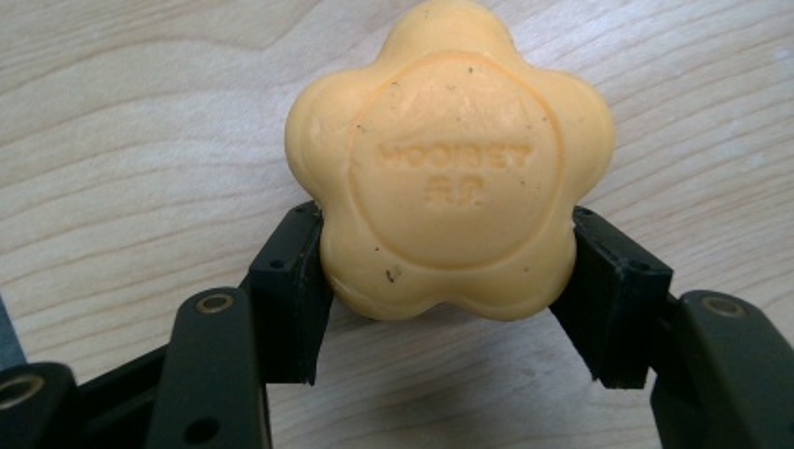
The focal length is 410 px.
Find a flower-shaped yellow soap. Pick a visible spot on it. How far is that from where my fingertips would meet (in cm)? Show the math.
Where the fingertips would meet: at (433, 231), depth: about 11.2 cm
Flower-shaped yellow soap: at (450, 139), depth: about 6.2 cm
Ahead = object depth - fingertip depth = 6.2 - 11.2 = -5.0 cm
Right of the fingertips: about -0.2 cm
Down from the fingertips: about -1.5 cm
Distance = sqrt(ahead^2 + right^2 + down^2) = sqrt((-5.0)^2 + (-0.2)^2 + (-1.5)^2) = 5.2 cm
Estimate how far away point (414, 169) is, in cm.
6.4
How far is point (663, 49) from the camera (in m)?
0.103
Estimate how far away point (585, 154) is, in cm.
6.6
